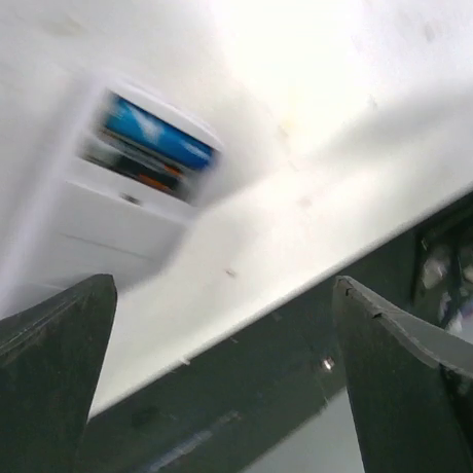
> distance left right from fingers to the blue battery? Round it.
3 cm left
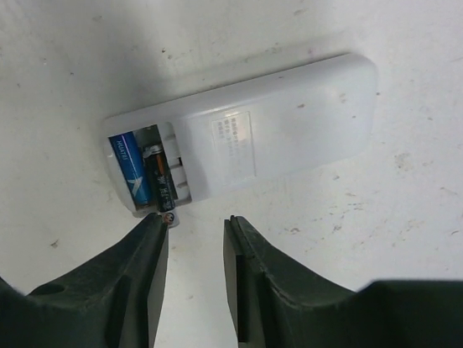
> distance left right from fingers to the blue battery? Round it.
3 cm left
